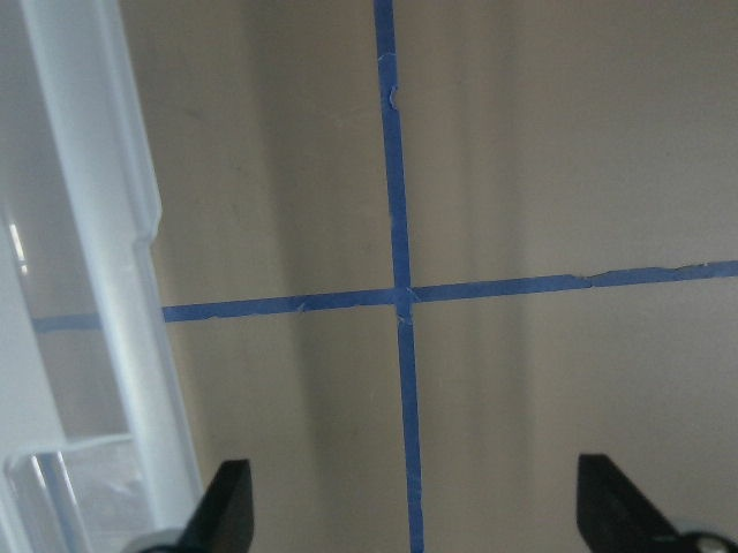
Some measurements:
what's the real distance the spot at pixel (685, 480) to the spot at pixel (341, 204)
about 30.7 centimeters
From the spot at pixel (527, 160), how far is the spot at pixel (465, 149)?
about 3.7 centimeters
The spot at pixel (484, 464): more than 29 centimeters from the lens or not? Yes or no?
yes
What is the direct line distance between the spot at pixel (531, 207) and the spot at pixel (484, 464)?
about 17.5 centimeters
What depth would a depth sensor at the camera report for the spot at pixel (341, 204)?
about 30.9 centimeters
I'd like the distance from the camera to the spot at pixel (685, 480).
about 37.3 centimeters
The spot at pixel (132, 65) — depth?
about 28.3 centimeters
